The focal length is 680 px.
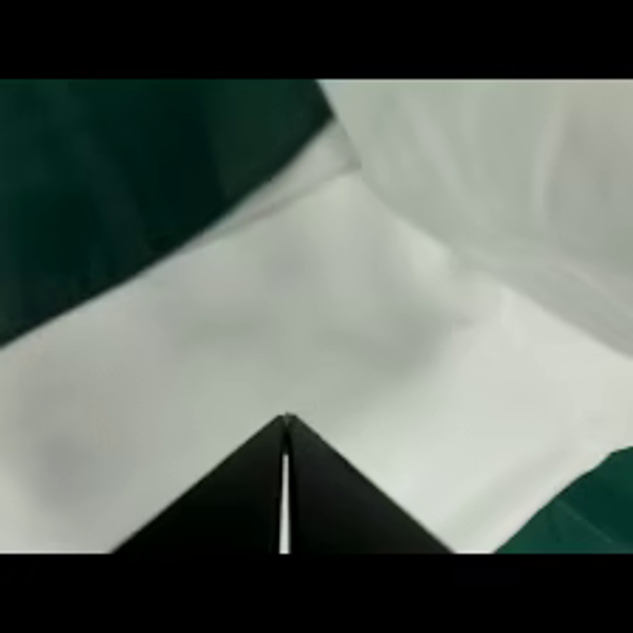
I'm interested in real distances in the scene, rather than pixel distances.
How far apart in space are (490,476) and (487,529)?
0.073 feet

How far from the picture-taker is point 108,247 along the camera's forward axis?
21.3cm

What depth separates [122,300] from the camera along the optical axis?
0.217 metres

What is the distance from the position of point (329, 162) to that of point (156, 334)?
0.083m

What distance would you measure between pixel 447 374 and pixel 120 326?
124mm

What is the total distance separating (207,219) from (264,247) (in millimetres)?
22

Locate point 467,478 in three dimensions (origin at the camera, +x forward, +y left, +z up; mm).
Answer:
(269, -68, -60)

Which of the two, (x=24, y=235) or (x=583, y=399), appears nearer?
(x=24, y=235)

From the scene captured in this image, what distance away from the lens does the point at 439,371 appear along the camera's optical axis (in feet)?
0.850

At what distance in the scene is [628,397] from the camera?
0.956ft

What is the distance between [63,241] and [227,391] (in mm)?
72

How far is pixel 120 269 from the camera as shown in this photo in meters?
0.215

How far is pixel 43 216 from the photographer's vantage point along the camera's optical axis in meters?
0.205

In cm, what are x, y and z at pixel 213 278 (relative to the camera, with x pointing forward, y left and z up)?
(22.6, 2.7, 1.6)

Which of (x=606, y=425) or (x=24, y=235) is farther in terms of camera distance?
(x=606, y=425)

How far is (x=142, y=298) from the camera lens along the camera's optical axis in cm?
21.9

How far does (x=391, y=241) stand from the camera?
0.810 ft

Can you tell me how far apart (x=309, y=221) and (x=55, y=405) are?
0.103 metres

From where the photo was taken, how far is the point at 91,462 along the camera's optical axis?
21.9cm

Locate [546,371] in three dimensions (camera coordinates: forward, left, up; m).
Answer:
(0.276, -0.102, -0.018)

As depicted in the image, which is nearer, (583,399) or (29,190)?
(29,190)
